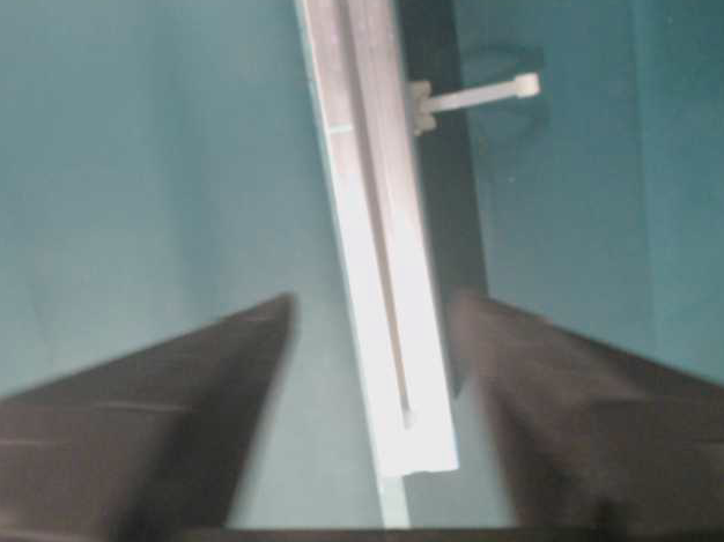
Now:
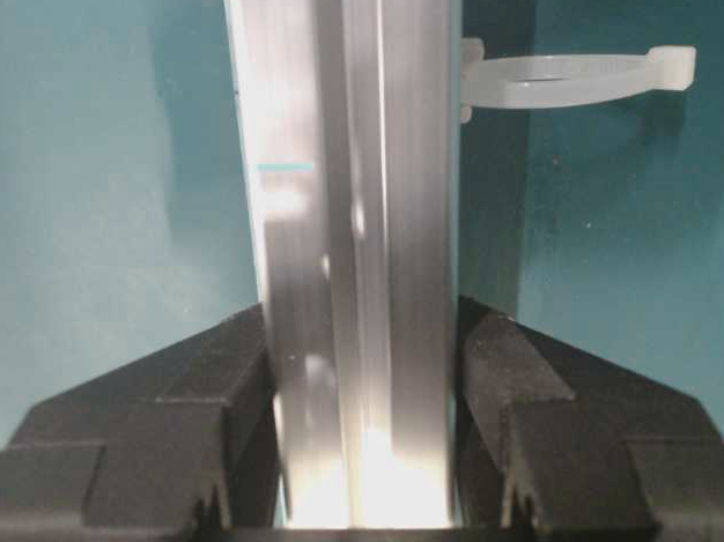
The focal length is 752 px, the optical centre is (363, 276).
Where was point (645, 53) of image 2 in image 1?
[521, 81]
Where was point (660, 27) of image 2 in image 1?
[526, 67]
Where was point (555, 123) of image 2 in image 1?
[482, 124]
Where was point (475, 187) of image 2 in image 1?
[446, 164]
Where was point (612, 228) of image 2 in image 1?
[526, 179]
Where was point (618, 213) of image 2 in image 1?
[527, 170]
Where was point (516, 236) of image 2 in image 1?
[473, 190]
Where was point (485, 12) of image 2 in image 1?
[434, 72]
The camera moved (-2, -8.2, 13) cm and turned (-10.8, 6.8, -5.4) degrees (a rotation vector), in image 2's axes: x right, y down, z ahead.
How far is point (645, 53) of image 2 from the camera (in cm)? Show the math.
Same point in image 1: (521, 81)
Lens distortion: small
With the camera's turn undone = (521, 81) rotated by (10.8, -6.8, 5.4) degrees = (462, -61)
Shift in x = 462 - 645 = -183 px
Pixels from centre = 462 - 363 = 99 px
Depth = (focal length * move right - pixels from centre * move ahead) / shift = (752 * (-2) - 99 * 13) / (-183) = (-1504 - 1287) / (-183) = -2791 / (-183) = 15.3 cm
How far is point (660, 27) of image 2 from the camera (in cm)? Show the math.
Same point in image 1: (526, 67)
Lens distortion: small
With the camera's turn undone = (526, 67) rotated by (10.8, -6.8, 5.4) degrees = (469, -76)
Shift in x = 469 - 660 = -191 px
Pixels from centre = 469 - 363 = 106 px
Depth = (focal length * move right - pixels from centre * move ahead) / shift = (752 * (-2) - 106 * 13) / (-191) = (-1504 - 1378) / (-191) = -2882 / (-191) = 15.1 cm
